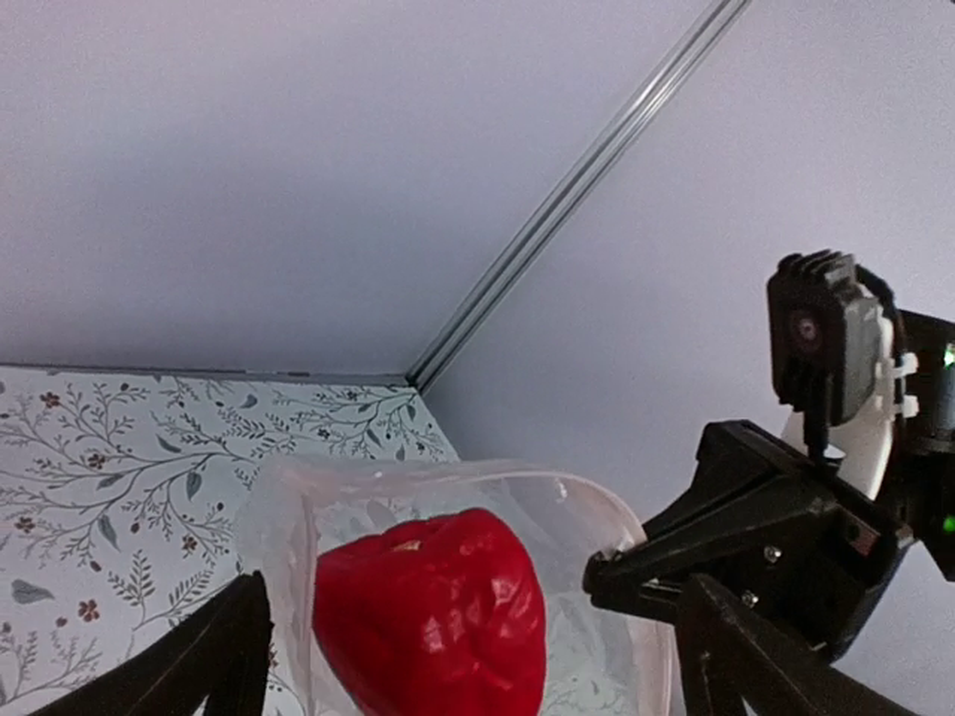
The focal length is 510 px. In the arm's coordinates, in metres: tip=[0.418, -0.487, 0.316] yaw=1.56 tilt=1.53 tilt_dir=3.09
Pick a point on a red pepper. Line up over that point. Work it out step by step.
Red pepper: at (429, 615)
Going straight down, the gripper lands at: (390, 661)
Offset right in the picture ≈ 0.003 m
Offset up in the picture ≈ 0.010 m
Picture right, in the arm's axes = (cos(yaw), sin(yaw)) = (cos(1.56), sin(1.56)) = (0.011, 1.000)
Picture up, in the arm's axes = (-sin(yaw), cos(yaw)) = (-1.000, 0.011)
Move = offset right × picture right + offset up × picture up = 0.003 × (0.011, 1.000) + 0.010 × (-1.000, 0.011) = (-0.010, 0.003) m
Target = tip + move = (0.418, -0.487) + (-0.010, 0.003) = (0.408, -0.484) m
Distance to move = √((-0.010)² + 0.003²) = 0.010 m
Already lined up (within 0.02 m)? 0.010 < 0.02, so yes
